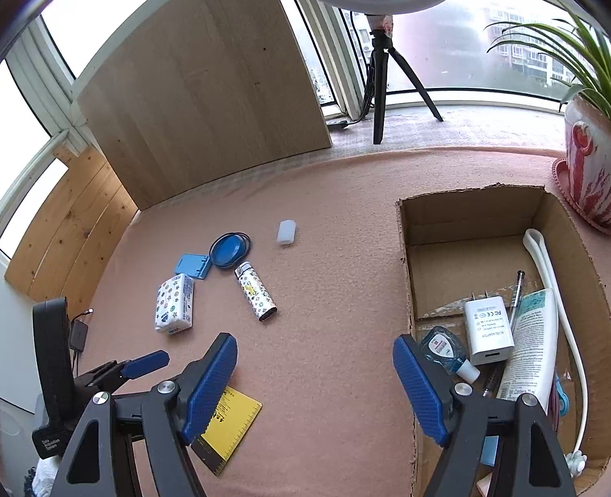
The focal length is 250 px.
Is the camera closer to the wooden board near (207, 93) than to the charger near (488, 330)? No.
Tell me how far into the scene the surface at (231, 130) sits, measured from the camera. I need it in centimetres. ~41.6 cm.
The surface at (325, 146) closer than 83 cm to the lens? Yes.
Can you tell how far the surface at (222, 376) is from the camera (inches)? ~3.5 in.
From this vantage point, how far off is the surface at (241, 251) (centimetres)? ~31.8 cm.
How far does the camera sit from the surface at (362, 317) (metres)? ~0.220 m.
